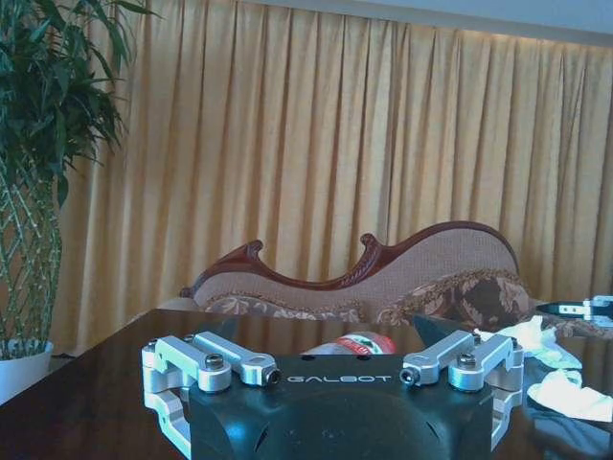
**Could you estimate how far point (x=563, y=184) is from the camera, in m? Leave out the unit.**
2.60

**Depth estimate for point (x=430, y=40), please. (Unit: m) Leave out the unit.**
2.50

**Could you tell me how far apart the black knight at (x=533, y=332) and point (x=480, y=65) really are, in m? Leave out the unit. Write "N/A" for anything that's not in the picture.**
N/A

